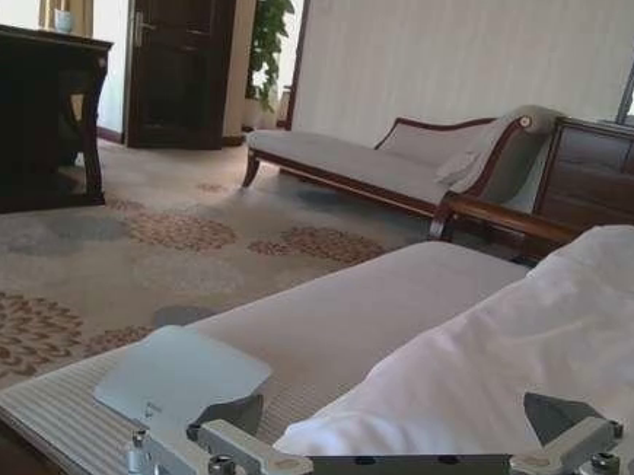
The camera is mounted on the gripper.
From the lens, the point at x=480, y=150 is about 307.6 cm away.
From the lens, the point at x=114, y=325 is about 186.2 cm away.
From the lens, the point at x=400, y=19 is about 392.4 cm away.
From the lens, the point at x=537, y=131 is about 289.4 cm away.
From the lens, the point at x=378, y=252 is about 302.7 cm away.
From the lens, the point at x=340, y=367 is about 93.2 cm away.
